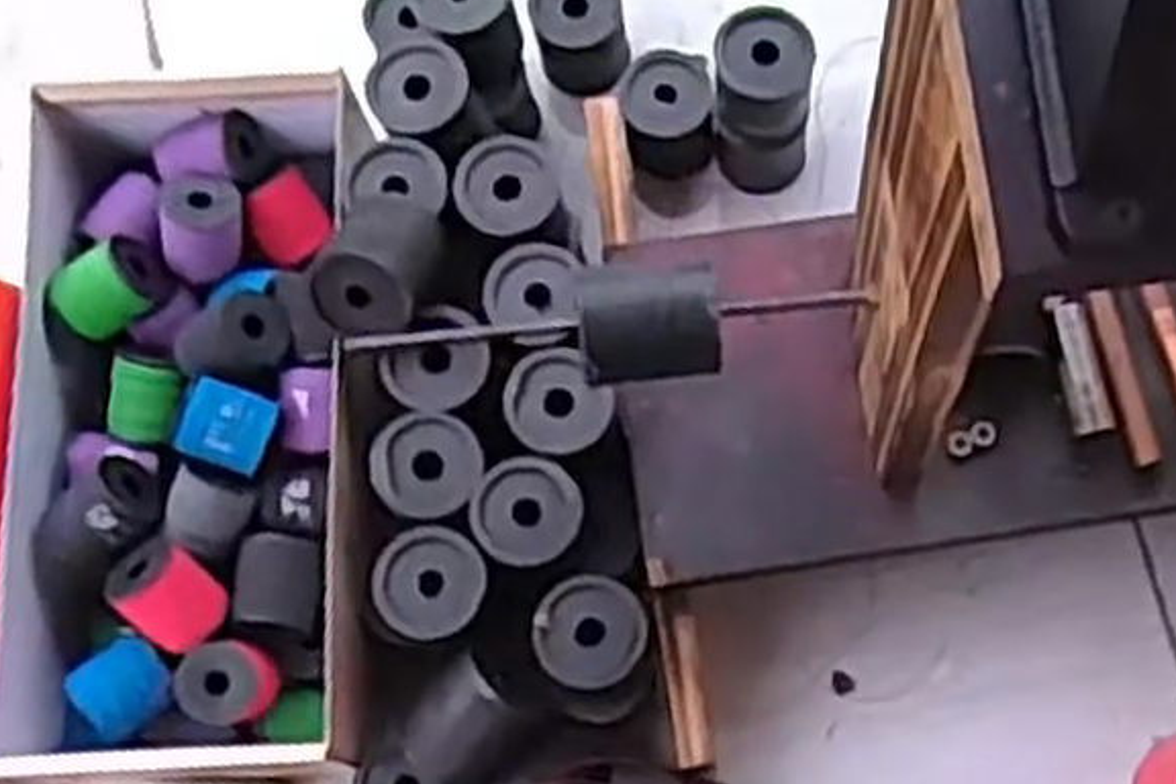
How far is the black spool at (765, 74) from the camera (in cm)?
71.0
